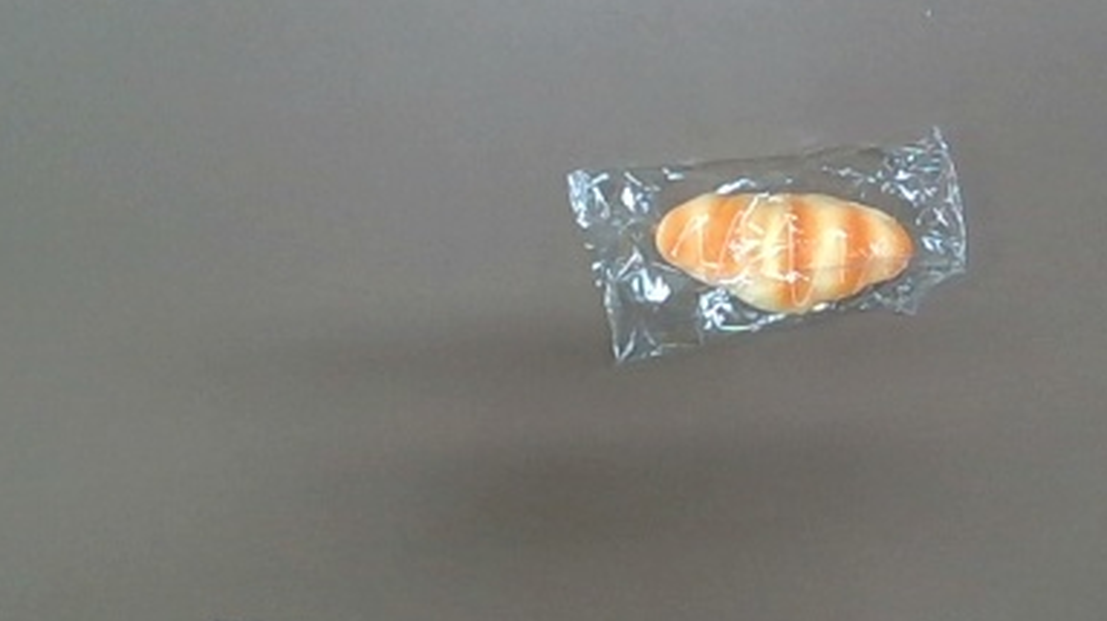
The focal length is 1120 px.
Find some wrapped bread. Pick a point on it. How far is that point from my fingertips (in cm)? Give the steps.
Where the fingertips would meet: at (586, 590), depth ≈ 16.3 cm
Wrapped bread: at (784, 244), depth ≈ 59.3 cm
Ahead = object depth − fingertip depth = 59.3 − 16.3 = 43.0 cm
Right of the fingertips ≈ 7.3 cm
Down from the fingertips ≈ -4.6 cm
Distance = √(ahead² + right² + down²) = √(43.0² + 7.3² + (-4.6)²) = 43.9 cm
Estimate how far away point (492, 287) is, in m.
0.606
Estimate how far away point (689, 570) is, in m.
0.630
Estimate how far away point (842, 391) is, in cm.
61.7
